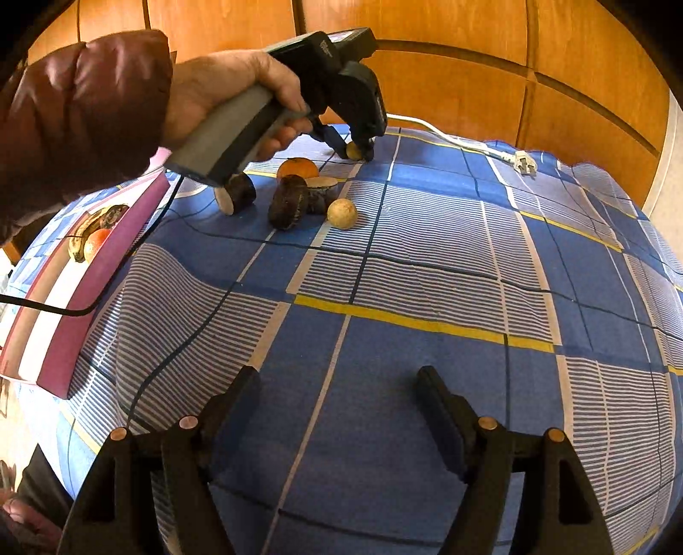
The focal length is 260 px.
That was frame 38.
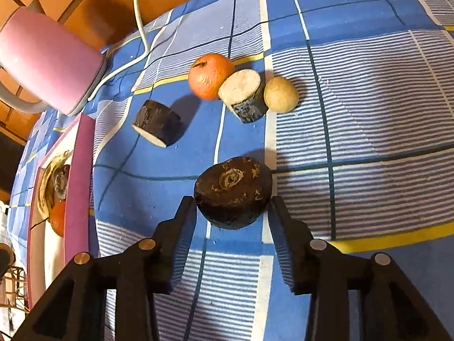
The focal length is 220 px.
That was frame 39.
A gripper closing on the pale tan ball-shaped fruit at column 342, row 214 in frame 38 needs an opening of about 2.3 centimetres.
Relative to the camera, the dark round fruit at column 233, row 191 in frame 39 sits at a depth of 11.0 centimetres.
